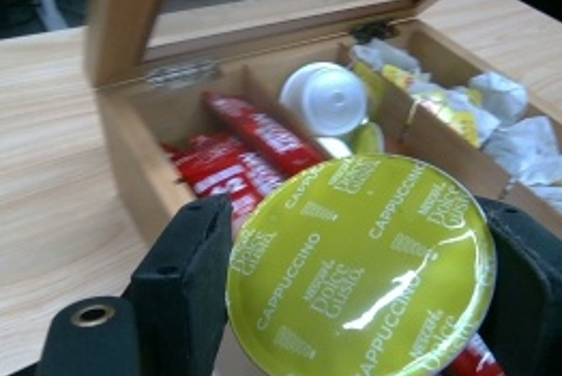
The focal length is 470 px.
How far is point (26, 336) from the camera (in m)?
0.218
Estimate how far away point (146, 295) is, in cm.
7.0
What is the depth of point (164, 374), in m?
0.073
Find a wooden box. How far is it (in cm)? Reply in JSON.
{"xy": [234, 37], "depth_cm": 24.4}
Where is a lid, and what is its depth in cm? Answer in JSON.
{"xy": [361, 269], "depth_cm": 7.9}
